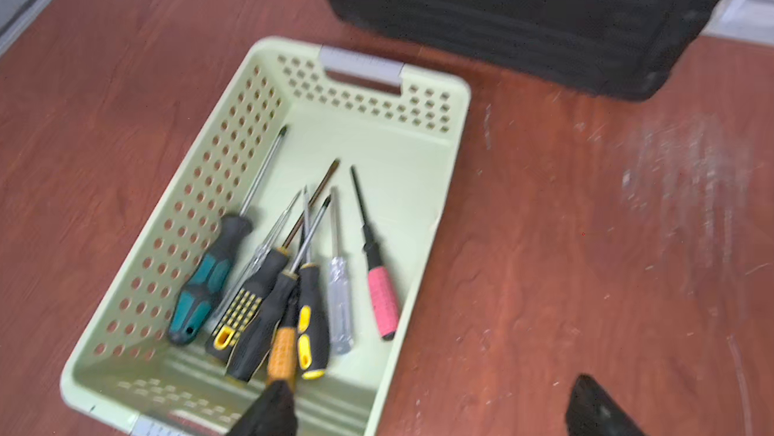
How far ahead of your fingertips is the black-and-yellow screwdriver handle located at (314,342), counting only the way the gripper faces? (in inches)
approximately 6.6 inches
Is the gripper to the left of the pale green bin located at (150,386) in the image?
no
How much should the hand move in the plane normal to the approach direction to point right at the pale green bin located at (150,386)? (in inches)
8.7 inches left / 7.0 inches down
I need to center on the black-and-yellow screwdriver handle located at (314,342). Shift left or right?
left
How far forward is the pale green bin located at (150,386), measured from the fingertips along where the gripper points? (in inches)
approximately 5.5 inches
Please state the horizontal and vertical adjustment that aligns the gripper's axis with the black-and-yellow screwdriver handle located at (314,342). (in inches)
4.1 inches left / 6.6 inches down
